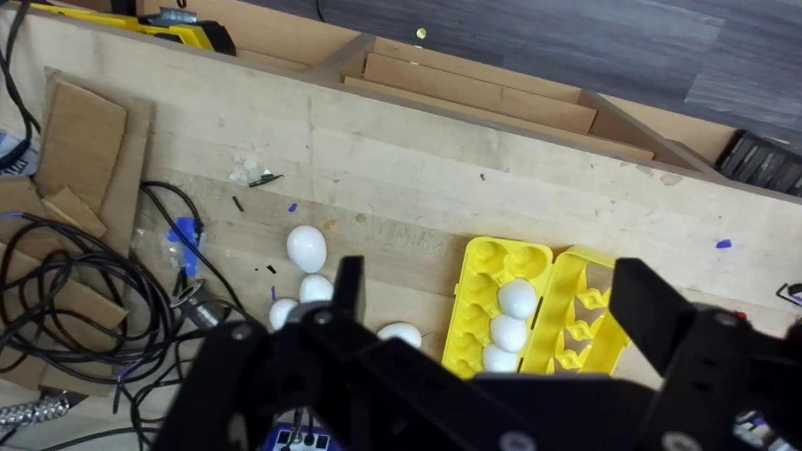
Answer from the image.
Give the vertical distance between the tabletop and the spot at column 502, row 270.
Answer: 2.8 cm.
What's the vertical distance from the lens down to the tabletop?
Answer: 50.1 cm.
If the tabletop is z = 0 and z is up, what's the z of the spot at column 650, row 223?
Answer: 0.0 cm.
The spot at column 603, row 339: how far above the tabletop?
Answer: 5.0 cm.
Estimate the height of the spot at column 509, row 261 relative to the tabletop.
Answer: 1.7 cm.
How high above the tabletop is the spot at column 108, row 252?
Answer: 3.3 cm.
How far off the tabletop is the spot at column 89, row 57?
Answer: 0.0 cm.
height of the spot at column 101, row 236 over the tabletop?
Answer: 2.6 cm.
